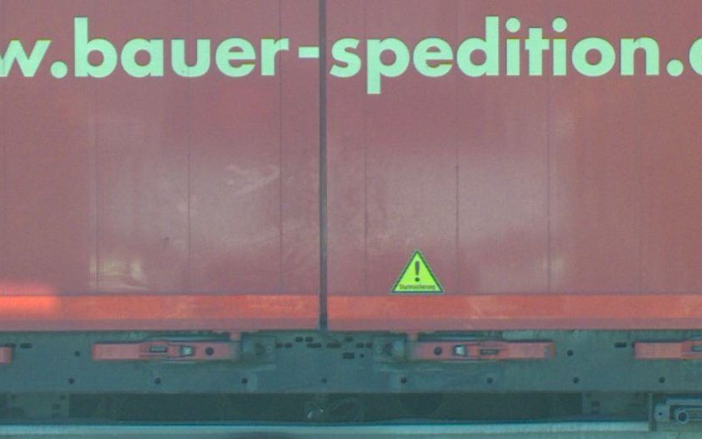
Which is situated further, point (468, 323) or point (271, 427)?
point (271, 427)

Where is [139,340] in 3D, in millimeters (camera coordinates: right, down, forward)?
(-462, 264, 6378)

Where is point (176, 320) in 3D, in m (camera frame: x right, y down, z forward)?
(-0.38, 0.22, 6.34)

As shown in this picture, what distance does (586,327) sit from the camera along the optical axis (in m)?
6.31

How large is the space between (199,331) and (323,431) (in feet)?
7.22

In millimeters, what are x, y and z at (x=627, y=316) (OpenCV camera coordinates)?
(599, 208, 6304)

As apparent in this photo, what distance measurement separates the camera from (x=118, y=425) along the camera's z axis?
7.04 m

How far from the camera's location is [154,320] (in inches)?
250

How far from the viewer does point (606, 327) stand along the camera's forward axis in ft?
20.7

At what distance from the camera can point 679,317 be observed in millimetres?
6341

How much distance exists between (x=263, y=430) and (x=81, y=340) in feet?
7.41

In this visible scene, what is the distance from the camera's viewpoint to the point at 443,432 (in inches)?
334

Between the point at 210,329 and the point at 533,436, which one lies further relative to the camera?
the point at 533,436

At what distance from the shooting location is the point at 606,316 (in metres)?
6.30

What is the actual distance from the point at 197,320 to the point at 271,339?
170 mm

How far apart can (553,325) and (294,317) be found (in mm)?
565

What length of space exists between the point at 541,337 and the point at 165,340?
32.1 inches

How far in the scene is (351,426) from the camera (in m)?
8.57

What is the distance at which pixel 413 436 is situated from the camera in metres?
8.53

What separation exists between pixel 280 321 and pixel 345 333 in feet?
0.48

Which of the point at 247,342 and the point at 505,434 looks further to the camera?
the point at 505,434
